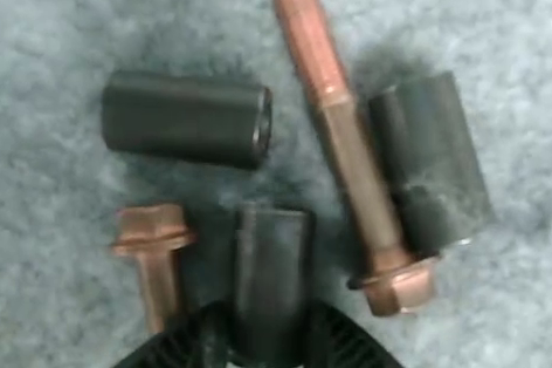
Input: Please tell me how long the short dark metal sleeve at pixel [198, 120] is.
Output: 35mm
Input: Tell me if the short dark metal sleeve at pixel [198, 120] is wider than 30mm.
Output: no
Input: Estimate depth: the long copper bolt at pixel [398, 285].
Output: 104mm
